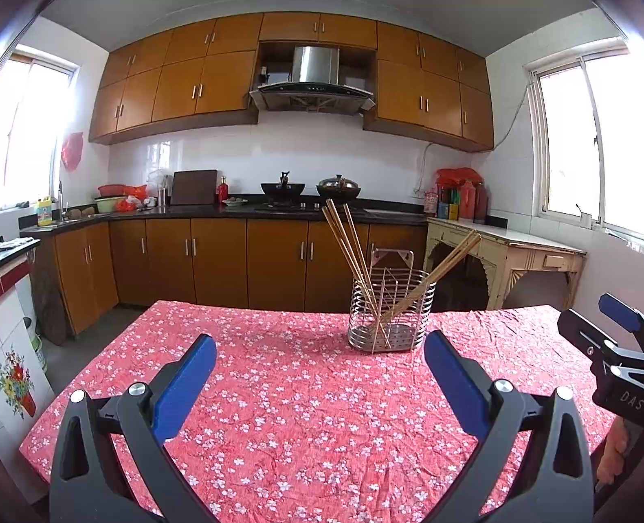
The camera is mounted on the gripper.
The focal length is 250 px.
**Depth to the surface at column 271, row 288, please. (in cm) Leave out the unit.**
157.5

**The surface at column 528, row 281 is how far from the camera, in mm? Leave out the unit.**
1357

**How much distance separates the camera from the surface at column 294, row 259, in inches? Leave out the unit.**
60.4

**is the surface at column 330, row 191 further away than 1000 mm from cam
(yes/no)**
Yes

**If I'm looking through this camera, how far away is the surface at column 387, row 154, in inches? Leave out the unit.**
76.6

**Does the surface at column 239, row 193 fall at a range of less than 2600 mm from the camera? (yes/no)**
Yes

